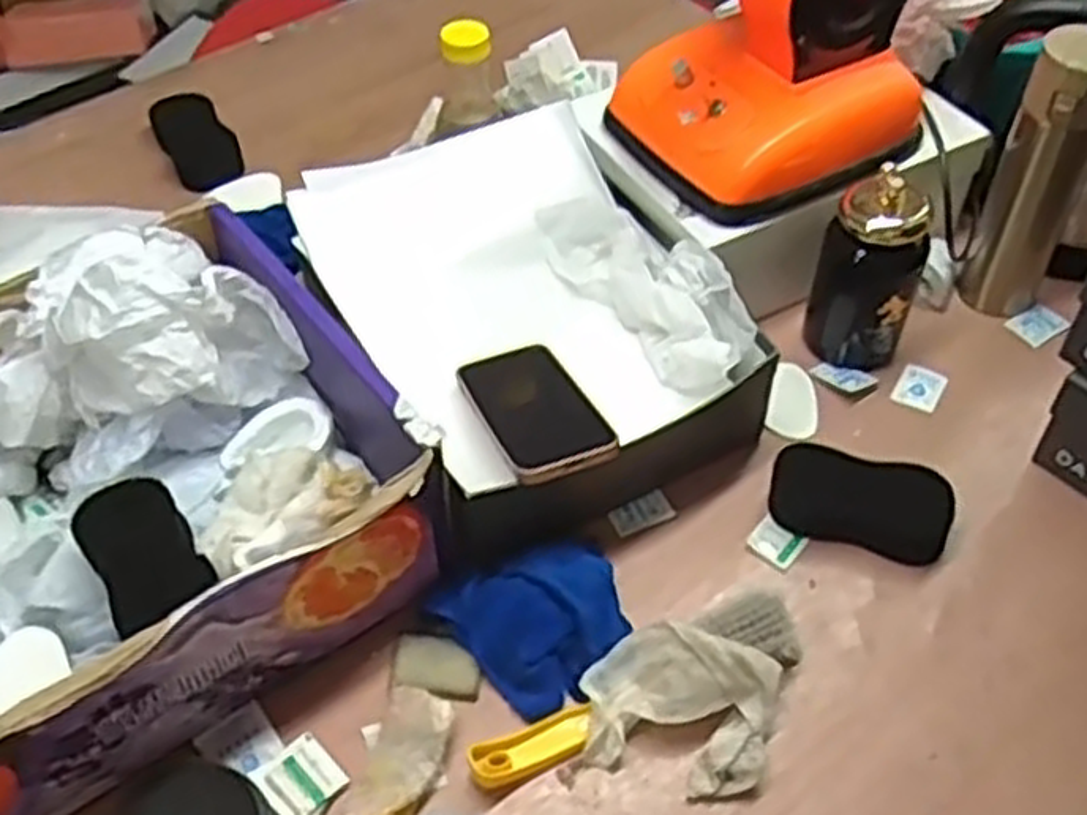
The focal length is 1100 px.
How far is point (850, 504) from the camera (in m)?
0.776
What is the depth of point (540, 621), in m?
0.712
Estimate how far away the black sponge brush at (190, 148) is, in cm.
109.5
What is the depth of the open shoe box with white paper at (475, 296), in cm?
85.0
